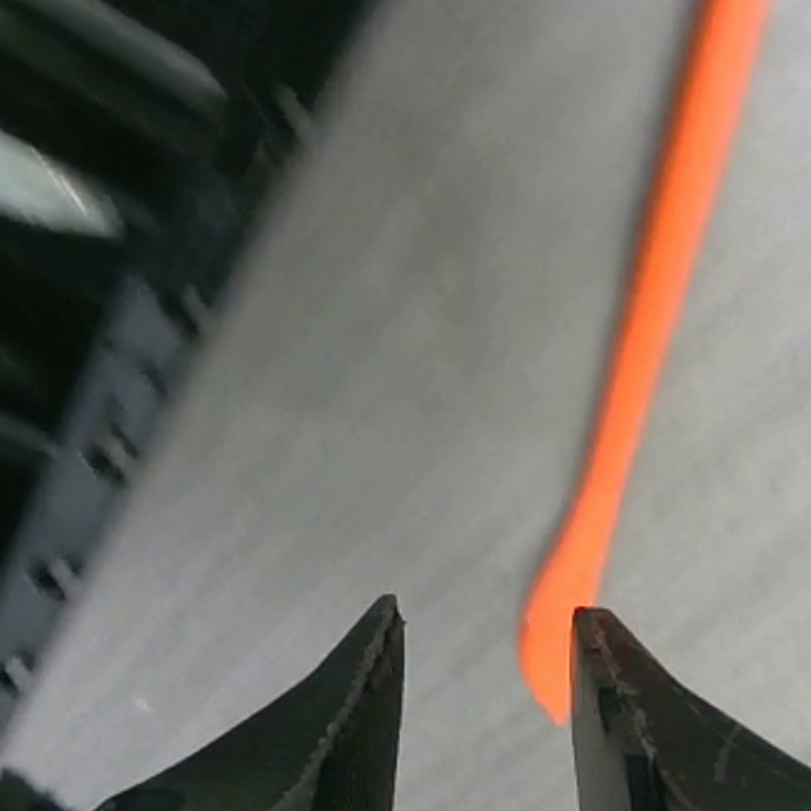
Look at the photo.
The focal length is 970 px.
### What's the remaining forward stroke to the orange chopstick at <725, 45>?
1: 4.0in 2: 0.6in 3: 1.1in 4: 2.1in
4

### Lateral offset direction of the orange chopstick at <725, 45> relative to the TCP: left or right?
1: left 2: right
2

